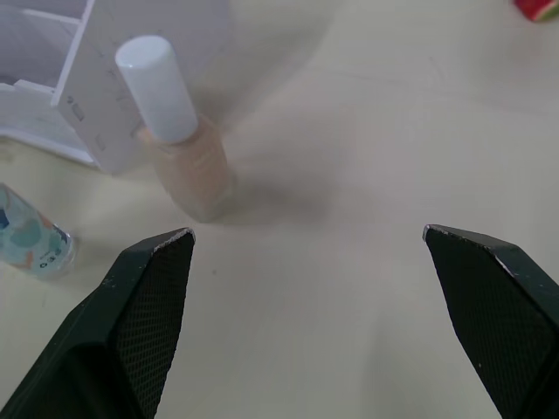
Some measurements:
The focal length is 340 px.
Question: width of the bottle at (181, 141), in metres? Tell me briefly.
Answer: Around 0.033 m, I'd say.

Question: Determine whether the organizer or the white cap is closer to the camera. Tell me briefly.
Answer: Looks like the white cap.

Question: Longest side of the bottle at (181, 141) — how long, in metres? Tell me briefly.
Answer: I'd say 0.108 m.

